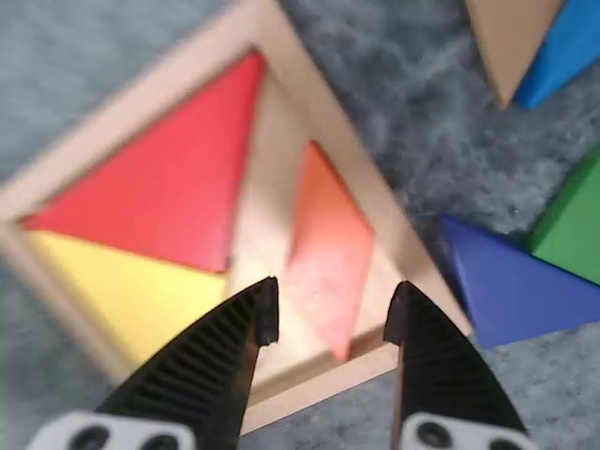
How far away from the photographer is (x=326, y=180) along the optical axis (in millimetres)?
134

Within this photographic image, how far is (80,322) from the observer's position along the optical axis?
0.168 m

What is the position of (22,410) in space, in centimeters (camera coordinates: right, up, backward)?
(-13.0, -8.4, -19.0)

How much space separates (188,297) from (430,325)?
3.52 inches

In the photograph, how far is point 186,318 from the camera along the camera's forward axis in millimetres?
159

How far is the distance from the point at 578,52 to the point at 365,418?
0.465ft

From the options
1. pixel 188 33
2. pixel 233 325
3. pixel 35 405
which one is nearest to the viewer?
pixel 233 325

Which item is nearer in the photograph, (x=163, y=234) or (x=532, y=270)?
(x=532, y=270)

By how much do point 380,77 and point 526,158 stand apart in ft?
0.160

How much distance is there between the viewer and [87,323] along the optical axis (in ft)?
0.548

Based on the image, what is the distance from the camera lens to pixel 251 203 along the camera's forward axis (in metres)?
0.141

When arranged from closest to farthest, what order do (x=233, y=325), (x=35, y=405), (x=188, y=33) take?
(x=233, y=325), (x=188, y=33), (x=35, y=405)

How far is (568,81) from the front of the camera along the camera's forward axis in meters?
0.115

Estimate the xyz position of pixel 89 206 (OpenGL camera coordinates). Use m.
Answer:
(-0.077, 0.006, -0.148)

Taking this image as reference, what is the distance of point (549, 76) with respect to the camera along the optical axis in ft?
0.371

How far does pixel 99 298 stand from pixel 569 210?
16.1cm

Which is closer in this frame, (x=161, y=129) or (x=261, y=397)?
(x=161, y=129)

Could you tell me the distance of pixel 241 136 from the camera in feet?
0.436

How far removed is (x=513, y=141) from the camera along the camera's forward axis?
0.123 metres

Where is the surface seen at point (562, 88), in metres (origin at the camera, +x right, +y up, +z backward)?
(0.069, 0.037, -0.116)

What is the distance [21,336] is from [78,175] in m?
0.082

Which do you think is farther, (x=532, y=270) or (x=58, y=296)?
(x=58, y=296)

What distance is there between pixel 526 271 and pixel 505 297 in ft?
0.034
